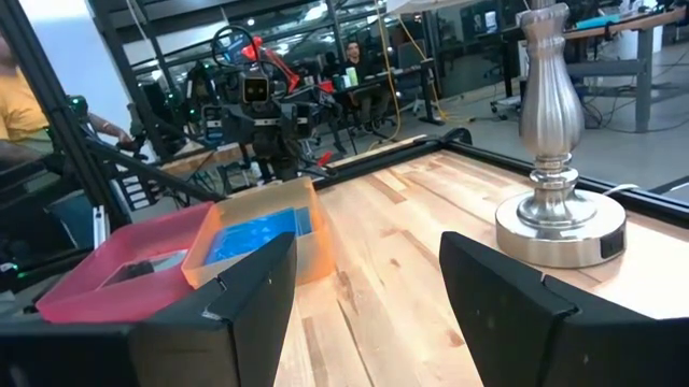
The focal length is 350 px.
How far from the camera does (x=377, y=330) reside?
0.336 metres

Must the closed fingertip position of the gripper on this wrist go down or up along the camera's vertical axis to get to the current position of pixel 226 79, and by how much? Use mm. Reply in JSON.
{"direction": "up", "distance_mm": 213}

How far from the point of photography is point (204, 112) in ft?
1.893

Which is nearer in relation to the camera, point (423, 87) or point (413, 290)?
point (413, 290)

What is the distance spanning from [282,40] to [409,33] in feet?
5.683

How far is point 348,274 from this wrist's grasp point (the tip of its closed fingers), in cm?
33.9

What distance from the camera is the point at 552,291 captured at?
6.7 centimetres

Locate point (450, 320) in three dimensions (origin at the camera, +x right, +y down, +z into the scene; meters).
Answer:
(0.101, 0.120, 0.323)

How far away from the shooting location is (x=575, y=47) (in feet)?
10.375

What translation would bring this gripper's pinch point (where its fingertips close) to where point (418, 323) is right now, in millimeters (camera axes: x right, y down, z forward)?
(62, 106, 223)

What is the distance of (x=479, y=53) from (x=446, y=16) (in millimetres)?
702

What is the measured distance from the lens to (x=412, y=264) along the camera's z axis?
1.389ft

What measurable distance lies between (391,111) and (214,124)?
4.668 meters

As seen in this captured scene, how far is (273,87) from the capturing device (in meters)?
0.619

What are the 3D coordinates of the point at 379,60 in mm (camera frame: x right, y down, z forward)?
(514, -1798, 4784)

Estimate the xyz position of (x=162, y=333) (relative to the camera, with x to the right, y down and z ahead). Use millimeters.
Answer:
(-20, 16, 38)

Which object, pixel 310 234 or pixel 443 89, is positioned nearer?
pixel 310 234

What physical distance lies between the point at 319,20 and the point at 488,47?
7.907ft

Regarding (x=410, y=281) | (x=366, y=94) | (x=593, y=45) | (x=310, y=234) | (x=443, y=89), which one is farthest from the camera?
(x=443, y=89)

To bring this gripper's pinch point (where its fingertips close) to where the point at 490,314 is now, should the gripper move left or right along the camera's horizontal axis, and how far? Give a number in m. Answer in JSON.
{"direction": "right", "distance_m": 0.023}

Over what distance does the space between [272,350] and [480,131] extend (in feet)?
13.766

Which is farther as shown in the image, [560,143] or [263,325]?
[560,143]

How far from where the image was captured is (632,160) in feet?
7.646

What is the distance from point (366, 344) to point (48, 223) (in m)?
0.829

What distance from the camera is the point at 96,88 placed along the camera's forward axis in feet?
10.106

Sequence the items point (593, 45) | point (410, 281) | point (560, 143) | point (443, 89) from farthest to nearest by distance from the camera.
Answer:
point (443, 89), point (593, 45), point (410, 281), point (560, 143)

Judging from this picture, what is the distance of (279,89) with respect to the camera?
0.642 metres
